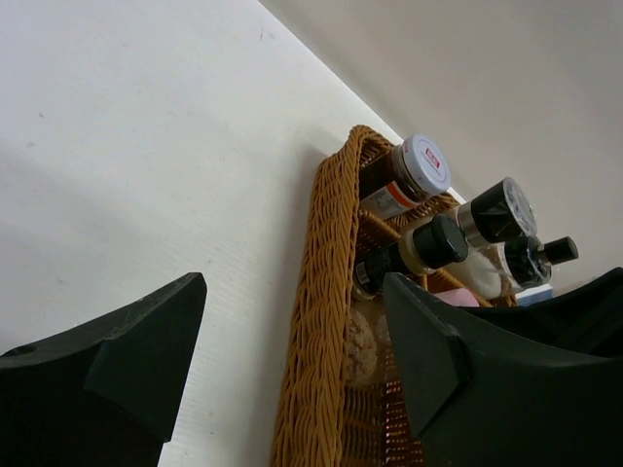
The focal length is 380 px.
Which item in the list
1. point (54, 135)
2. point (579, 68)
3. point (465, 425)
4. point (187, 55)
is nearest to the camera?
point (465, 425)

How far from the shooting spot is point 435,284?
38.5cm

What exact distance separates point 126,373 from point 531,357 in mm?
83

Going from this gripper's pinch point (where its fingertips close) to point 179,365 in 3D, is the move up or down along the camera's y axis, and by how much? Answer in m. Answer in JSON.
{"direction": "down", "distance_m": 0.024}

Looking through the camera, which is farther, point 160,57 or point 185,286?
point 160,57

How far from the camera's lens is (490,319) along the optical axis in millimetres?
206

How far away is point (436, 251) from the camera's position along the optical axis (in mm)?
289

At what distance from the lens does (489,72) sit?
1.728ft

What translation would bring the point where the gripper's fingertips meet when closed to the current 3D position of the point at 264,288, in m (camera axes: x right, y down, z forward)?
(-0.027, 0.022, 0.149)

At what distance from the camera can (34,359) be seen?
0.062 m

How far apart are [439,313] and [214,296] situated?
197 mm

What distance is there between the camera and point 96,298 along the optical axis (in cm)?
21.6

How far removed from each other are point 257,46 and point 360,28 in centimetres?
16.8

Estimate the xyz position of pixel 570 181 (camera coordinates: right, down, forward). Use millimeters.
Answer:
(454, -98, 640)

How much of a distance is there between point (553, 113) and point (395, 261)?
43.1 cm

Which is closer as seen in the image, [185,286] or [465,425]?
[465,425]

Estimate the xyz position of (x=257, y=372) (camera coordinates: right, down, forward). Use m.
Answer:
(-0.033, 0.093, 0.265)

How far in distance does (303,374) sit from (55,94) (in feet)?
0.822

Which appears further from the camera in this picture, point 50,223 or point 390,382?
point 390,382

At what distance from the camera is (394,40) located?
0.517 metres

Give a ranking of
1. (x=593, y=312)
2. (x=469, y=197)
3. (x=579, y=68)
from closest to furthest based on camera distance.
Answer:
(x=593, y=312), (x=579, y=68), (x=469, y=197)

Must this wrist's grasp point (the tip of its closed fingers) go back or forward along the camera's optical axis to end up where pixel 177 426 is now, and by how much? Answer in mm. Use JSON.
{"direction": "forward", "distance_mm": 67}

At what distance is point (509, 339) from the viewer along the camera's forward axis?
8.1 cm

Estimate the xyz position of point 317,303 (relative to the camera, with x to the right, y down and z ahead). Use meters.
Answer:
(0.010, 0.049, 0.288)

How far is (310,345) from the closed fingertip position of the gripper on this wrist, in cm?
13.4

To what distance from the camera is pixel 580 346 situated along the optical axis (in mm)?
165

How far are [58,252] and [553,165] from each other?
69.9 centimetres
